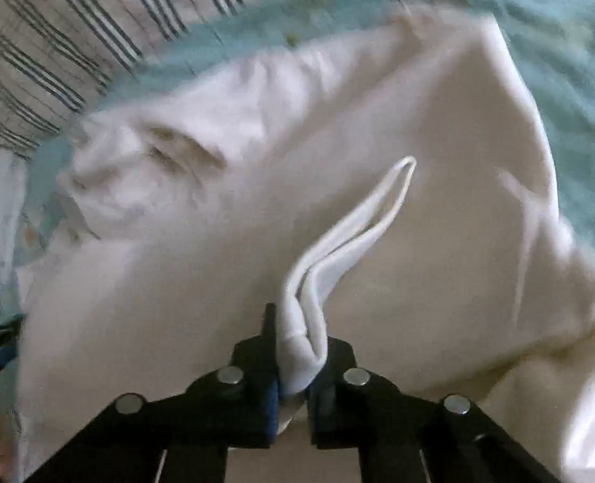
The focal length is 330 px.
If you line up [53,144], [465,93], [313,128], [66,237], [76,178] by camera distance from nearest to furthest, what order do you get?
[465,93]
[313,128]
[76,178]
[66,237]
[53,144]

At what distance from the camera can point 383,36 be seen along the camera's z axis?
21.2cm

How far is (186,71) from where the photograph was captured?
0.329 meters

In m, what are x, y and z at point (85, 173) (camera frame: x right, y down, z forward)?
(-0.196, -0.061, 0.252)

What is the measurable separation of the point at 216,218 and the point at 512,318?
7.87 inches

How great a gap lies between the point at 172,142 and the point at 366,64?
15.6cm

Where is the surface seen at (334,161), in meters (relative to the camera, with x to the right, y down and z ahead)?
(0.023, -0.050, 0.199)

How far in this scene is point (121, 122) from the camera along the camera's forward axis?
0.218 meters

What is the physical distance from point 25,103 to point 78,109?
0.353ft

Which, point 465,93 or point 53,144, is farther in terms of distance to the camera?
point 53,144

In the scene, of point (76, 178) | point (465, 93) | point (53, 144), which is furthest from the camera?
point (53, 144)

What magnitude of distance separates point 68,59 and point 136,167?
30.4cm

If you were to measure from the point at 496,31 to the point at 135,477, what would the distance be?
26.7 centimetres

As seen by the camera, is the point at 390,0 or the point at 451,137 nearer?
the point at 451,137

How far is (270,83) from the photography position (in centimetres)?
22.6

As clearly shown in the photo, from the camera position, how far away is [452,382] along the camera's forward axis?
9.6cm

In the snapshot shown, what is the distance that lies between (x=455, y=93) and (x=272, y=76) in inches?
5.32

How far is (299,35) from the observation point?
27.5cm

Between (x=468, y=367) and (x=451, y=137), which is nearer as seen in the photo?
(x=468, y=367)

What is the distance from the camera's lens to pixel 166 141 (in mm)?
222

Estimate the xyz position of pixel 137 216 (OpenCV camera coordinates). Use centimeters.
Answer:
(-14.1, -2.1, 26.4)

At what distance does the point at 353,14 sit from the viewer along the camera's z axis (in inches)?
9.74

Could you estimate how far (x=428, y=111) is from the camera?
17.0 centimetres
